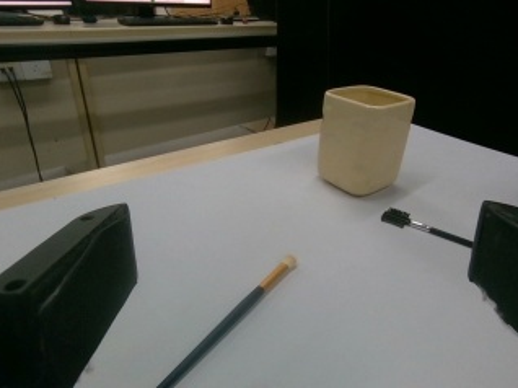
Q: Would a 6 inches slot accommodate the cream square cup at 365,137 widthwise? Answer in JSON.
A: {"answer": true}
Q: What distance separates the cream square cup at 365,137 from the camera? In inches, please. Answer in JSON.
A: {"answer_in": 14.9}
